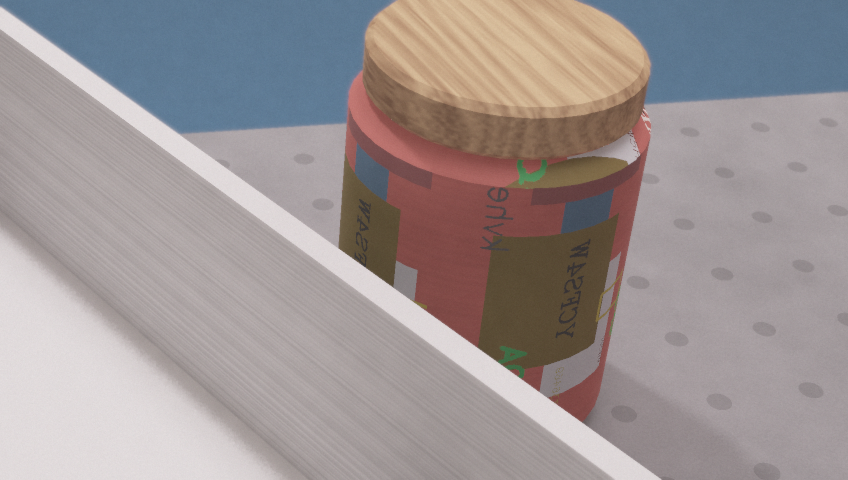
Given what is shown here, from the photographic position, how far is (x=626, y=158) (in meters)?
0.380

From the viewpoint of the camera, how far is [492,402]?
13.00 inches

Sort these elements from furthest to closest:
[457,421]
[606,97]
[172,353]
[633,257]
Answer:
[633,257] → [172,353] → [606,97] → [457,421]

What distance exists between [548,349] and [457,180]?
6.0cm

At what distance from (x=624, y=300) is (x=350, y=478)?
143 mm

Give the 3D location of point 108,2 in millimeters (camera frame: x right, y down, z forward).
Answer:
(-492, -370, 2297)

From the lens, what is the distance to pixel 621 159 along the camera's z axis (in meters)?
0.378

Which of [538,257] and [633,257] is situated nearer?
[538,257]

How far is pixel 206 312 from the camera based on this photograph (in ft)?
1.361

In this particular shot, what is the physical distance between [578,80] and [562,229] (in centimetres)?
3.8

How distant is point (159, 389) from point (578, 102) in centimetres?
15.4

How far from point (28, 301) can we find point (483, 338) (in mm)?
155

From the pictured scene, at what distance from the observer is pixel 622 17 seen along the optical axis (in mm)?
2421

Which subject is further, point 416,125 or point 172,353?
point 172,353

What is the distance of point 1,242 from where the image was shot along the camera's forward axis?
484mm

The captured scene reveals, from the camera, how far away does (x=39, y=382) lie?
427 millimetres

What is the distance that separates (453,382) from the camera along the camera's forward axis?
33.9 centimetres

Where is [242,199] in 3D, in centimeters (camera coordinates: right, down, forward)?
(-4.7, -1.1, 38.5)

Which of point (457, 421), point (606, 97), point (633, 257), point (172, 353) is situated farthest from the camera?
point (633, 257)

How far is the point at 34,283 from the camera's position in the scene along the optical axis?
0.467m

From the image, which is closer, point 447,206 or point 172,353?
point 447,206

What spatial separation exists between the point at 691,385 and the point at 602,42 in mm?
123

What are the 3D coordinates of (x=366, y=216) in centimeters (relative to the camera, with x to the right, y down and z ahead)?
(-1.5, -0.6, 39.1)
